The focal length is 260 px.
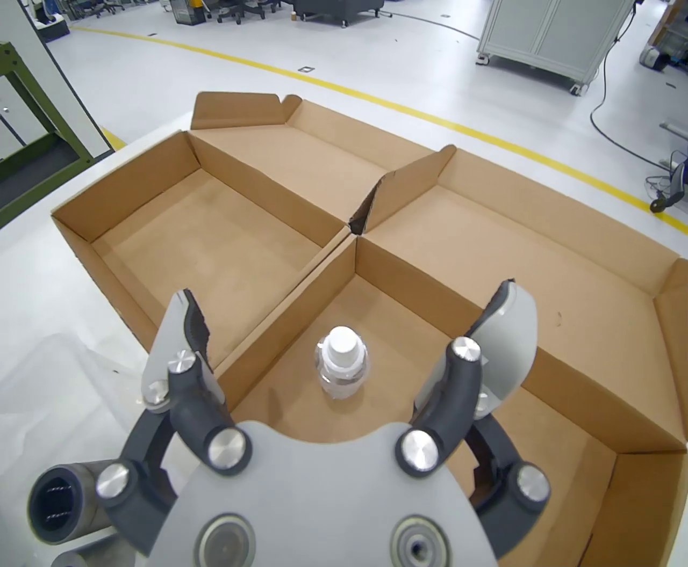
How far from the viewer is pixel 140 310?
0.294 metres

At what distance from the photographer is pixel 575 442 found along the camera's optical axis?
0.209 meters

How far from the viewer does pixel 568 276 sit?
260 mm

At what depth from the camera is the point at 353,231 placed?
261 mm

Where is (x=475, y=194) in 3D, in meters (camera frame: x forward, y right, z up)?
(0.355, 0.204, 0.115)

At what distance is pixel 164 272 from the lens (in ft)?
1.072

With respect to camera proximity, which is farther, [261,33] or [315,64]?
[261,33]

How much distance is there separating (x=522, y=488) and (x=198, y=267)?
35.2 centimetres

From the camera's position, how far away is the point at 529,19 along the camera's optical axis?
1511 mm

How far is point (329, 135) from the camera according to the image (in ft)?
1.544

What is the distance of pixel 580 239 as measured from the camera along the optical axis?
30.0cm

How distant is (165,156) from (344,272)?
1.084ft

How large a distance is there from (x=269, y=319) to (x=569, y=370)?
24.6cm

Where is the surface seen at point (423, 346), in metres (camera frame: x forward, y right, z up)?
(0.262, 0.094, -0.074)

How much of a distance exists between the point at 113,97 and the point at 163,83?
456 millimetres

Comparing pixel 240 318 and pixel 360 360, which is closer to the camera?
pixel 360 360

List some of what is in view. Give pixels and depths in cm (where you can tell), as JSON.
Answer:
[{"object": "sleeve", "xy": [56, 503]}, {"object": "white cap", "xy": [343, 341], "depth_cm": 13.3}]

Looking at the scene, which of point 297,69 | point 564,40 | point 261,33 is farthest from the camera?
point 261,33
